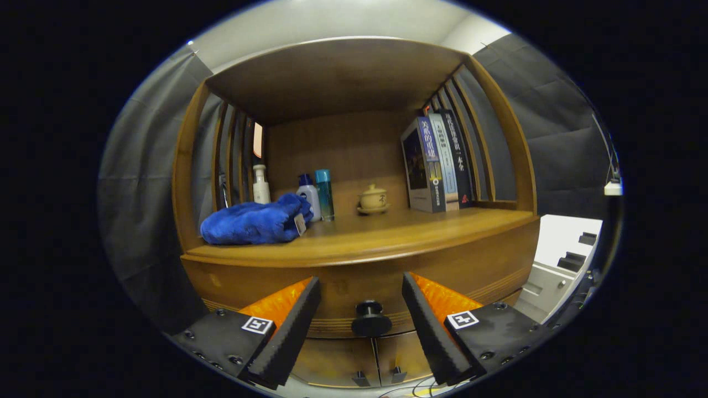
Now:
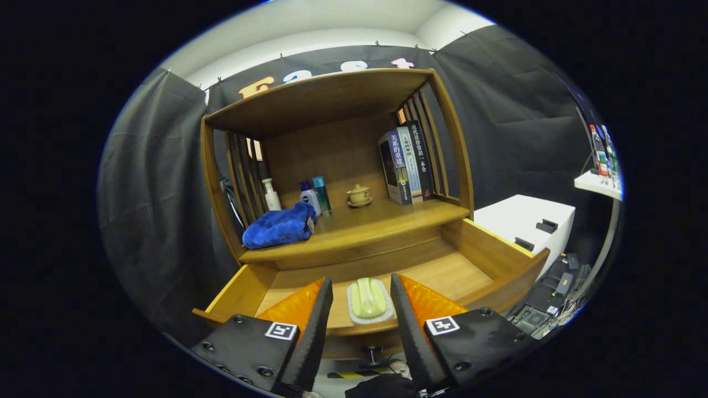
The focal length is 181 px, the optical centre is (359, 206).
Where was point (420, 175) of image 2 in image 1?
[456, 174]
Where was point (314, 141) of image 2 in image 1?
[325, 132]
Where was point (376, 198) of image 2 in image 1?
[395, 207]
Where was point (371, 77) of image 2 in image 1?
[403, 50]
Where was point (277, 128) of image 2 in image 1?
[282, 109]
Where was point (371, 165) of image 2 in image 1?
[390, 166]
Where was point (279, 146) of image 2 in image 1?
[283, 134]
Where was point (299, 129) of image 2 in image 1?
[310, 117]
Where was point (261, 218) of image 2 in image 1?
[235, 206]
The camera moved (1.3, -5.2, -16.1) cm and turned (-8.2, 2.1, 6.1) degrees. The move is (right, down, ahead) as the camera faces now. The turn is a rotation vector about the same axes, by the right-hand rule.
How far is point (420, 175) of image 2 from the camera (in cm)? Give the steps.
In image 1: (456, 174)
Lens distortion: too large to triangulate
Depth by eye ~ 51.9 cm
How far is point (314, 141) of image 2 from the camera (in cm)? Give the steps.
In image 1: (325, 132)
Lens distortion: too large to triangulate
Depth by eye ~ 66.5 cm
